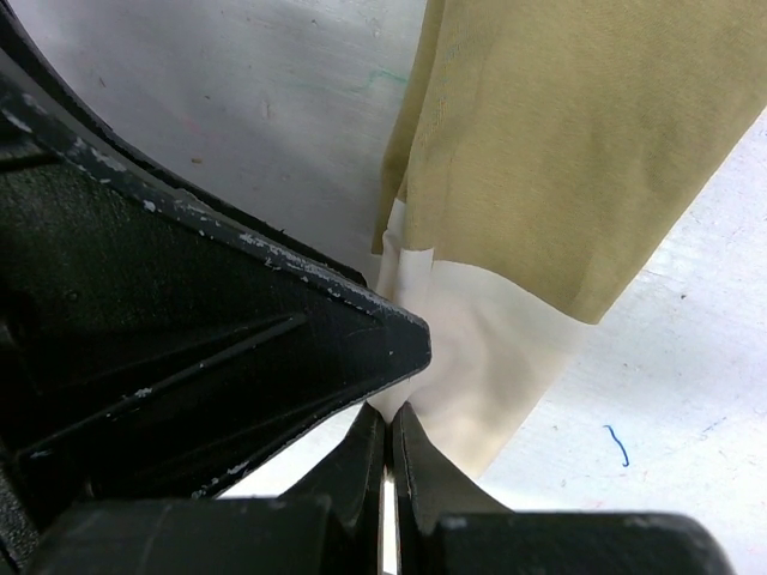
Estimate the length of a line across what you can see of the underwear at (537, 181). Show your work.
Actual size ≈ 8.1 cm
Opposite edges: (409, 82), (644, 263)
Size in the image = sqrt((644 - 409)^2 + (263 - 82)^2) = 297 px
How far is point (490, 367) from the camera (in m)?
0.154
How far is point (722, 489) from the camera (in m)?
0.197
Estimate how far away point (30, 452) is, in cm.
6.7
